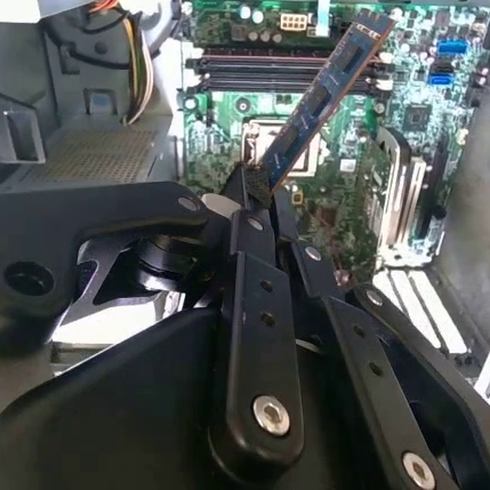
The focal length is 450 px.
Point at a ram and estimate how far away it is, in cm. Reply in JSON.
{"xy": [327, 96], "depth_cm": 14.3}
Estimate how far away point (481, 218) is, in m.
0.372
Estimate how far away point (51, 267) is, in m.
0.071
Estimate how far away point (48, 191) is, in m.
0.087
